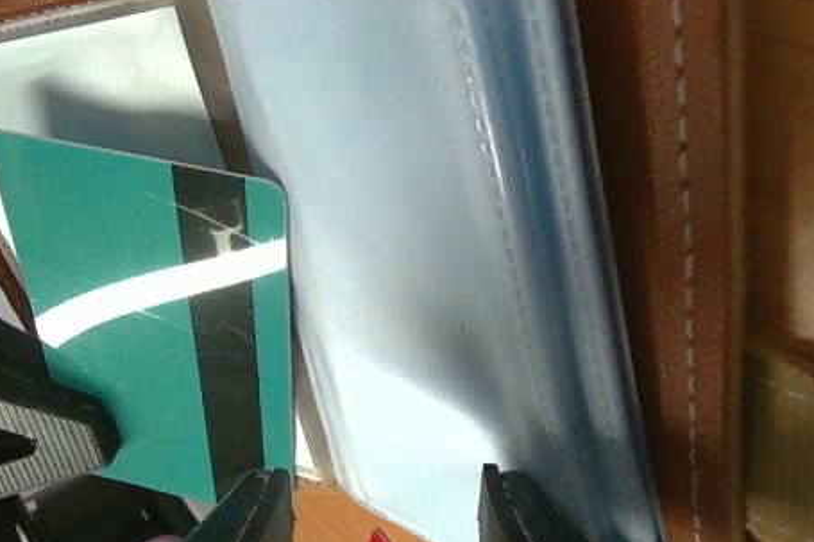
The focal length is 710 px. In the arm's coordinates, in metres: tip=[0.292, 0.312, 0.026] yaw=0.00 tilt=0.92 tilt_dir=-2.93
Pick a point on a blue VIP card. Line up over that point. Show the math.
Blue VIP card: at (156, 271)
Spot straight below the gripper: (459, 459)
Offset right in the picture ≈ -0.056 m
Offset up in the picture ≈ 0.010 m
Picture right, in the arm's axes = (cos(yaw), sin(yaw)) = (cos(0.00), sin(0.00)) = (1.000, 0.000)
Picture up, in the arm's axes = (-sin(yaw), cos(yaw)) = (0.000, 1.000)
Move = offset right × picture right + offset up × picture up = -0.056 × (1.000, 0.000) + 0.010 × (0.000, 1.000) = (-0.056, 0.010) m
Goal = tip + move = (0.292, 0.312) + (-0.056, 0.010) = (0.236, 0.322) m
Length of the move = √((-0.056)² + 0.010²) = 0.057 m
Lined up before the move (within 0.02 m)? 0.057 ≥ 0.02, so no
